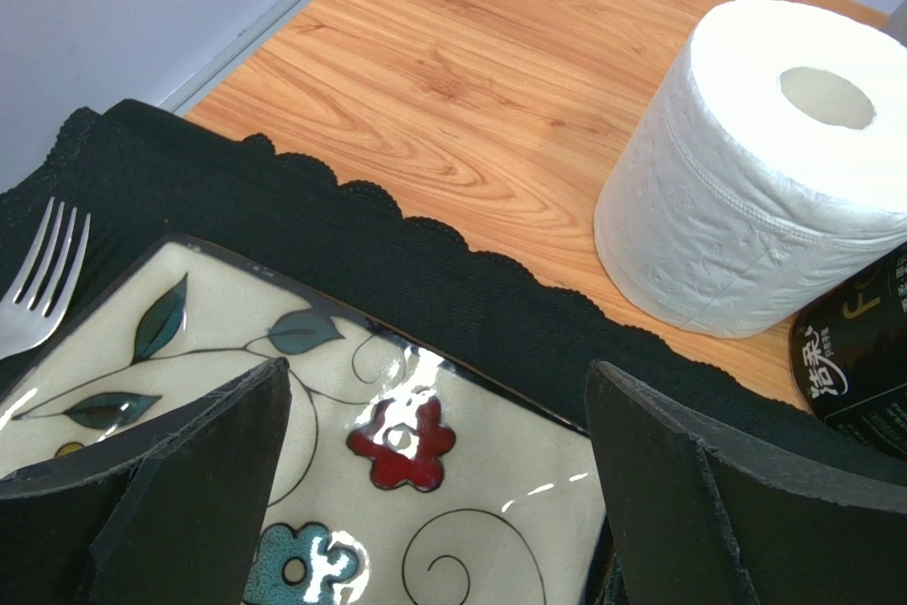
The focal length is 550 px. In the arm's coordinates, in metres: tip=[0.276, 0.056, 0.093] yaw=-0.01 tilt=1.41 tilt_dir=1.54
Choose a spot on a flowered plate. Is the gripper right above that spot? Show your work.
Flowered plate: at (463, 505)
Where the gripper would land: (417, 445)
Offset right in the image ≈ 0.017 m
Offset up in the image ≈ -0.021 m
Image right, in the arm's axes = (cos(yaw), sin(yaw)) = (cos(-0.01), sin(-0.01)) = (1.000, -0.010)
Image up, in the arm's axes = (-sin(yaw), cos(yaw)) = (0.010, 1.000)
Move = offset right · image right + offset up · image up = 0.017 · (1.000, -0.010) + (-0.021) · (0.010, 1.000) = (0.017, -0.021) m
Goal = tip + move = (0.276, 0.056) + (0.017, -0.021) = (0.293, 0.035) m
Distance to move = √(0.017² + (-0.021)²) = 0.027 m
Lined up (within 0.02 m)? 0.027 ≥ 0.02, so no
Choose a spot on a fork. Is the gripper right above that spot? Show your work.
Fork: at (22, 303)
Where the gripper would land: (417, 445)
Offset right in the image ≈ -0.165 m
Offset up in the image ≈ 0.053 m
Image right, in the arm's axes = (cos(yaw), sin(yaw)) = (cos(-0.01), sin(-0.01)) = (1.000, -0.010)
Image up, in the arm's axes = (-sin(yaw), cos(yaw)) = (0.010, 1.000)
Move = offset right · image right + offset up · image up = -0.165 · (1.000, -0.010) + 0.053 · (0.010, 1.000) = (-0.164, 0.055) m
Goal = tip + move = (0.276, 0.056) + (-0.164, 0.055) = (0.112, 0.111) m
Distance to move = √((-0.164)² + 0.055²) = 0.173 m
Lined up (within 0.02 m)? 0.173 ≥ 0.02, so no
